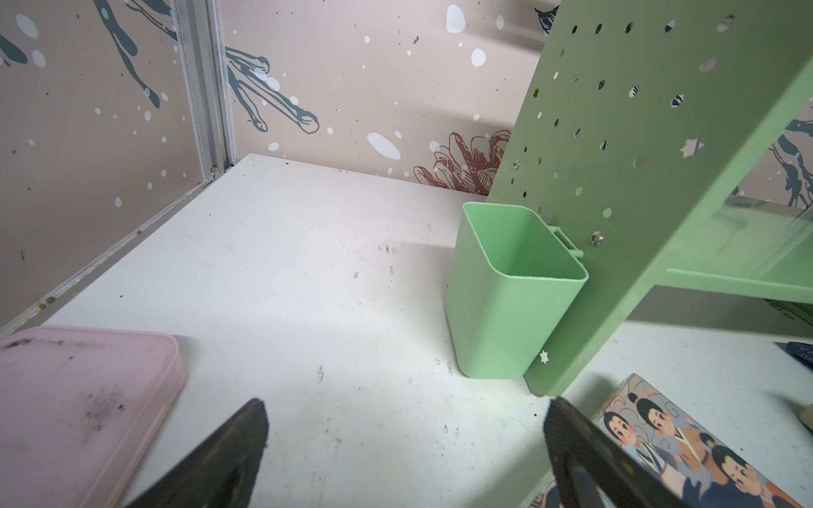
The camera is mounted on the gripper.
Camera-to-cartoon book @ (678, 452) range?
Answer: about 7.1 inches
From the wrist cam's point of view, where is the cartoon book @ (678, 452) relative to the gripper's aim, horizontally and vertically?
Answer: 6.9 inches right, 4.0 inches down
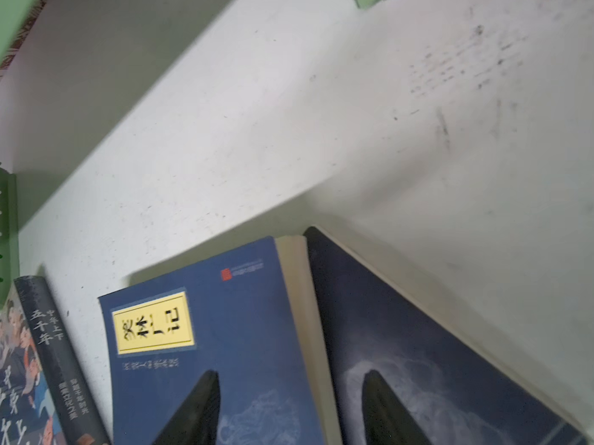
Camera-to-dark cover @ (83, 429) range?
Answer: about 9.2 inches
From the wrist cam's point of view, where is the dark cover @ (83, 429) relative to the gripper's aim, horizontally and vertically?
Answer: 6.6 inches left, 6.4 inches down
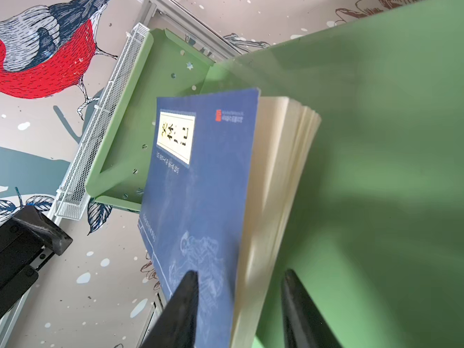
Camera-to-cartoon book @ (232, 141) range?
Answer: about 5.1 inches
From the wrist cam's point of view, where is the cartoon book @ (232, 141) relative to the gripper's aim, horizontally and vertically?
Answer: 0.1 inches left, 1.2 inches up
